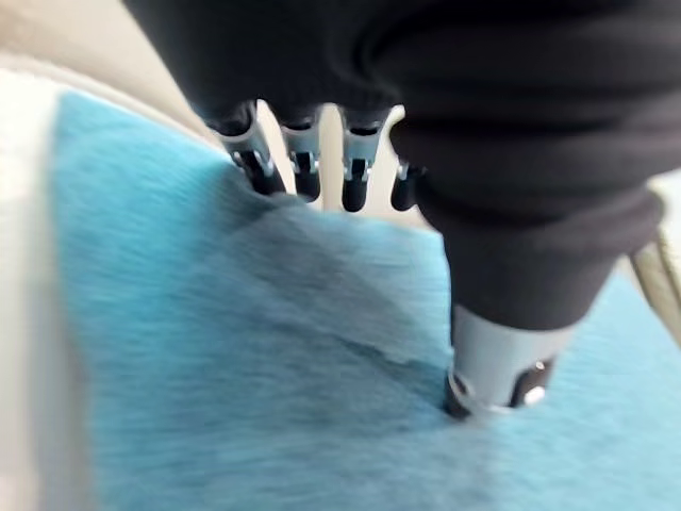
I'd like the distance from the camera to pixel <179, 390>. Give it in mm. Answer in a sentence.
From the look of it, pixel <179, 390> is 98 millimeters from the camera.
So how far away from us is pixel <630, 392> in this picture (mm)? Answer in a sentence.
Measured from the camera, pixel <630, 392> is 131 millimeters away.
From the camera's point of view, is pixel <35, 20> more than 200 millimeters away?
no
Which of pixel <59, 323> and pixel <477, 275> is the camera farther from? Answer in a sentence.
In this photo, of pixel <59, 323> and pixel <477, 275>, the more distant one is pixel <59, 323>.
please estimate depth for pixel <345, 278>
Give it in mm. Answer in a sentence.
Pixel <345, 278> has a depth from the camera of 133 millimeters.
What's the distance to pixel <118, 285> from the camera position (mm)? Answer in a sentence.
In camera coordinates, pixel <118, 285> has a depth of 114 millimeters.
